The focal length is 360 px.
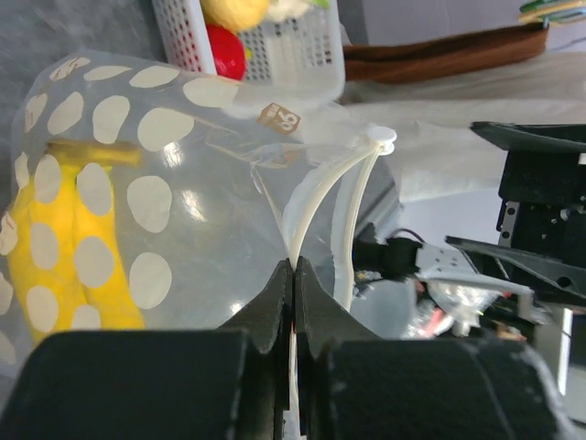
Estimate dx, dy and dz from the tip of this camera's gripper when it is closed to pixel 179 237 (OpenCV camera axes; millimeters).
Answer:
(-58, -10, 31)

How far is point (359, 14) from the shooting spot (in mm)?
776

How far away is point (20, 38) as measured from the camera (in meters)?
0.297

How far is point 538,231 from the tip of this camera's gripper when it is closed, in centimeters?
23.8

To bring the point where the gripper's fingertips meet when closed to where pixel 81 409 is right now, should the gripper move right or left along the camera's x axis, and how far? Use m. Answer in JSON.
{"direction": "left", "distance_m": 0.016}

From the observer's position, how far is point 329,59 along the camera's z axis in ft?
1.683

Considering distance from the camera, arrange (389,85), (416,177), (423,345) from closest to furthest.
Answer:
(423,345) → (416,177) → (389,85)

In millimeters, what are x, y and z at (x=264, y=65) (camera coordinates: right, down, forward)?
(-50, -231, 530)

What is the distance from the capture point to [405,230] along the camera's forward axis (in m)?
1.036

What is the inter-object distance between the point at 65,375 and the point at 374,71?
25.53 inches

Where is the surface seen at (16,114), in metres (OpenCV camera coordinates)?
(-0.232, -0.088, 0.292)

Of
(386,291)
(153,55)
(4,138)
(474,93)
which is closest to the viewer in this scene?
(4,138)

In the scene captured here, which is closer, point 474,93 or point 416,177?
point 416,177

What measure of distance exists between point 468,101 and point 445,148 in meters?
0.103

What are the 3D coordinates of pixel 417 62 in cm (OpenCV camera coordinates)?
(18.3, -24.2, 54.4)

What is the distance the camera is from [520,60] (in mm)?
615

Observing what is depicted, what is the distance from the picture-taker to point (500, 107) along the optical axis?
50.5 centimetres

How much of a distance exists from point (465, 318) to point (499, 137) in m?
1.182

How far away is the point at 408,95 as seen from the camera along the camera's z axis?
69.1 cm

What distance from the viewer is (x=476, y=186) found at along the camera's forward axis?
45.8cm

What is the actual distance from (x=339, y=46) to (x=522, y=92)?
12.57 inches

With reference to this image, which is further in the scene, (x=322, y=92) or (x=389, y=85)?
(x=389, y=85)

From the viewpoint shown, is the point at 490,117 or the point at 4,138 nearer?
the point at 4,138

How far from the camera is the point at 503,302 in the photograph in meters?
1.149

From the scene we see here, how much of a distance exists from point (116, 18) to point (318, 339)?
41.3 centimetres

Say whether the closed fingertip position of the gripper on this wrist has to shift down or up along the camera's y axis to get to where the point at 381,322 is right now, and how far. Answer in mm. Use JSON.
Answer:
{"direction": "down", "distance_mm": 244}

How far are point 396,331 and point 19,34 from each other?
3.290ft
